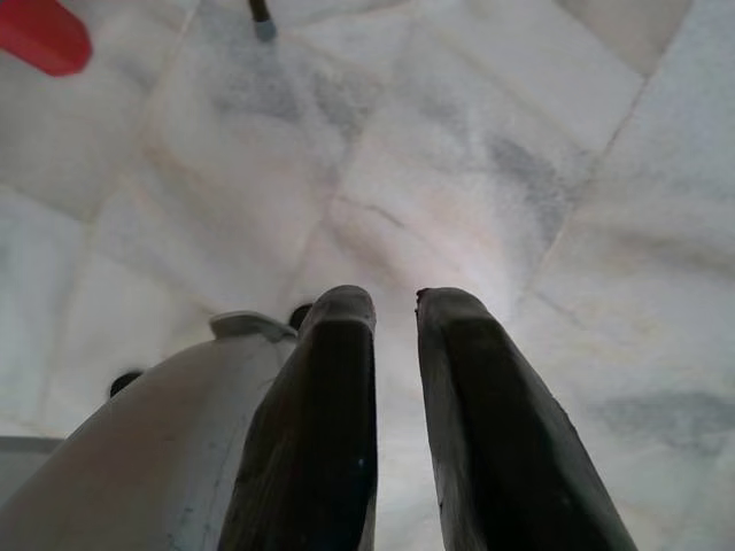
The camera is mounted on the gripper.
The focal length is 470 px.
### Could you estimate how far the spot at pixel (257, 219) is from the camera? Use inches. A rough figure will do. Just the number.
24

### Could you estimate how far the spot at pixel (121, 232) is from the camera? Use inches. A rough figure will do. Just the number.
25

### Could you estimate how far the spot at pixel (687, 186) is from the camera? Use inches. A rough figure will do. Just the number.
24

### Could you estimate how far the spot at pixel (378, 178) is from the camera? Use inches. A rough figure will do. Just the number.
24

